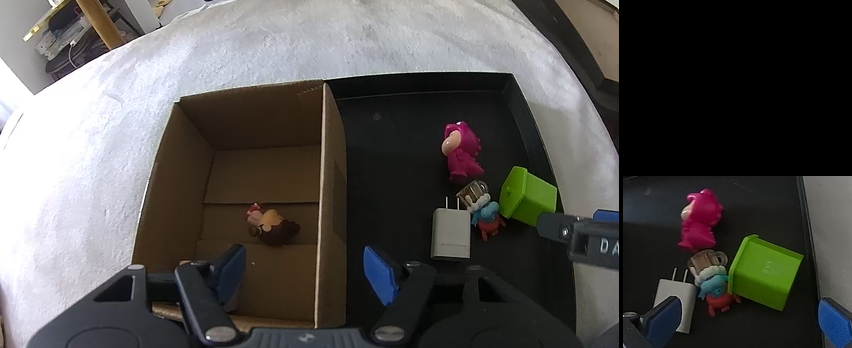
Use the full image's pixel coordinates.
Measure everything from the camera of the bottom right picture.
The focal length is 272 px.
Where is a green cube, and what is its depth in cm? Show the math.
Position in the image: (764, 274)
Edge pixels: (732, 260), (792, 284)
Size in the image = sqrt((792 - 732)**2 + (284 - 260)**2) = 65 px
True size ~ 4.9 cm
Depth = focal length * true size / size in the image = 272 * 4.9 / 65 = 20.5 cm
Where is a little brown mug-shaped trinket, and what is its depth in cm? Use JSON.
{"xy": [704, 260], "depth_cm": 24.4}
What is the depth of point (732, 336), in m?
0.224
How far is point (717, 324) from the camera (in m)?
0.232
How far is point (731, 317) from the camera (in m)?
0.232
